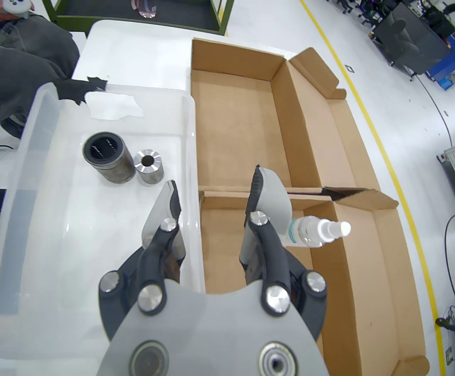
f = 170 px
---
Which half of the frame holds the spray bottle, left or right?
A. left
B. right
B.
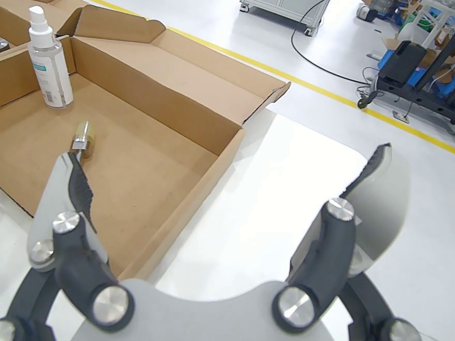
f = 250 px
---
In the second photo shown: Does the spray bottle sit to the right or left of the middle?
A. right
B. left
B.
